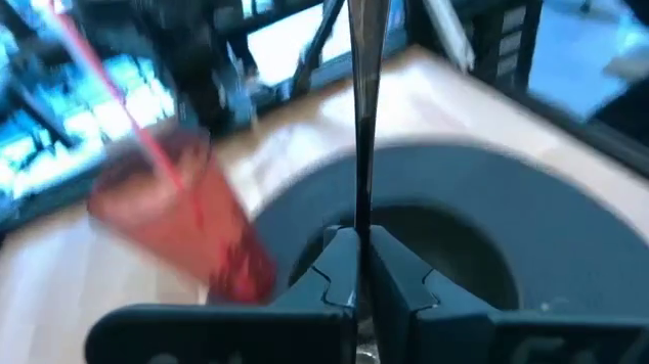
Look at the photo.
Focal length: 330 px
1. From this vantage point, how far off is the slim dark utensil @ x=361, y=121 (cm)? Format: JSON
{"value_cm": 8.6}
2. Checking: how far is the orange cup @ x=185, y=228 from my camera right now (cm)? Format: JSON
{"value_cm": 22.5}
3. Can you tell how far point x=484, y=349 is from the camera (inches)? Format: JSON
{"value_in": 1.4}
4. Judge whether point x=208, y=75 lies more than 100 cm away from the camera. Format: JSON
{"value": false}
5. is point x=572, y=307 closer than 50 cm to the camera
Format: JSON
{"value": true}
